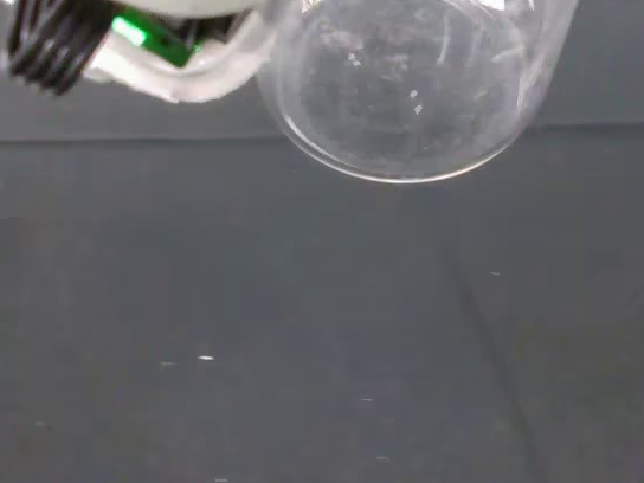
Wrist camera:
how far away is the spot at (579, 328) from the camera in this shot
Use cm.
~35.4cm.
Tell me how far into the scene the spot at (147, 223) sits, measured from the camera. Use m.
~0.409m.
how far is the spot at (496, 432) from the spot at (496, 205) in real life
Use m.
~0.170m.
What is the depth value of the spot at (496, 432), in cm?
~30.3cm.
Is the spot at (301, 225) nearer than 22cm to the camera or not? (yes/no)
No.
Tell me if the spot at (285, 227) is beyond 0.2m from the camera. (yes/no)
Yes.
